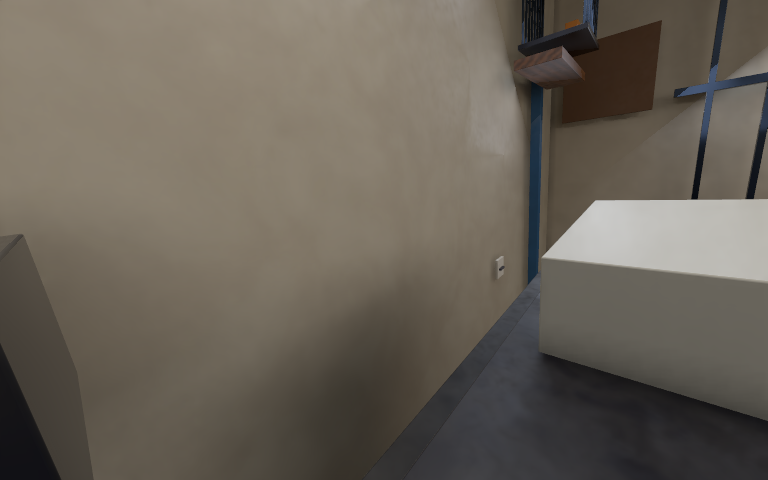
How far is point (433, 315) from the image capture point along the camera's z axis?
1.278m

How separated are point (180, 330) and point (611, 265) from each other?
68.6 centimetres

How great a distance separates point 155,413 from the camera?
539mm

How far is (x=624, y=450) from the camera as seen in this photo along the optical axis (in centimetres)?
21.8

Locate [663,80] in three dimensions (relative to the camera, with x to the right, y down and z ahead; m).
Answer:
(1.953, -1.115, 2.025)

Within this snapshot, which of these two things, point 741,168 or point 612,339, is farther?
point 741,168

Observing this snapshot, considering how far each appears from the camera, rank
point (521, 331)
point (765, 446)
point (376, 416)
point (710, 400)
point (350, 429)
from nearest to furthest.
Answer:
point (765, 446), point (710, 400), point (521, 331), point (350, 429), point (376, 416)

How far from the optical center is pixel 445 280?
1.334m

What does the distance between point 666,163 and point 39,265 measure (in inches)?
122.94

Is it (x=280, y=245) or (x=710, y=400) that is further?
(x=280, y=245)

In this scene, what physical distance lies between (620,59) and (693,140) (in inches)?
29.70

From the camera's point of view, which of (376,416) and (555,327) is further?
(376,416)

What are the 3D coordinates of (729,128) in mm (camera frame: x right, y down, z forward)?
(2247, -725, 1885)

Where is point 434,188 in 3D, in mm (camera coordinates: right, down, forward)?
(209, -213, 1200)

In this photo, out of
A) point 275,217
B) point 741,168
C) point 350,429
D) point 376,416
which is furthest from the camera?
point 741,168

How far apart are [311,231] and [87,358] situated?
46.4 cm

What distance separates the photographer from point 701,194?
2.034m

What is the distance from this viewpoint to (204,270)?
0.581 meters

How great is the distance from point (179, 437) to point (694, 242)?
0.871m

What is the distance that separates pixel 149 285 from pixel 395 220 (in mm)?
700

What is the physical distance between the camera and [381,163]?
0.946 m

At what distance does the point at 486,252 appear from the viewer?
1675 millimetres

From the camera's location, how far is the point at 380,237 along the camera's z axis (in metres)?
0.972
